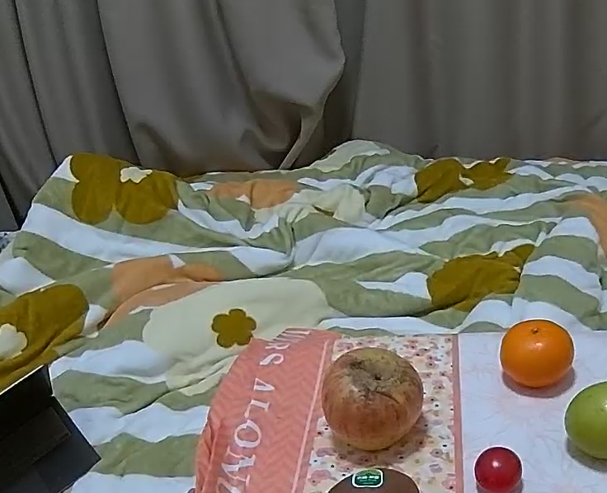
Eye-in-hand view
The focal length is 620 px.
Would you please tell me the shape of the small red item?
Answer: It is round, like a ball.
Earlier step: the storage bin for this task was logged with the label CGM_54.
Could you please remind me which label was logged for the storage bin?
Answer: CGM_54
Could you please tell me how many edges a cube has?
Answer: A cube has twelve edges.
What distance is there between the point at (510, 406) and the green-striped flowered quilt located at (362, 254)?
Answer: 0.640m
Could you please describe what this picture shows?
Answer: Several pieces of fruit or fruit-like items rest on patterned fabric over a striped, flowered blanket, with a plain curtain behind and a dark object at the lower left.
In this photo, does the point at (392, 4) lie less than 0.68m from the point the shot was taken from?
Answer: no
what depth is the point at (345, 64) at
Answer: 1.511m
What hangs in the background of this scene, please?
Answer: A plain greyish-brown curtain.
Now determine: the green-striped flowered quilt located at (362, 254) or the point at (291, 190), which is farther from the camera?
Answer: the point at (291, 190)
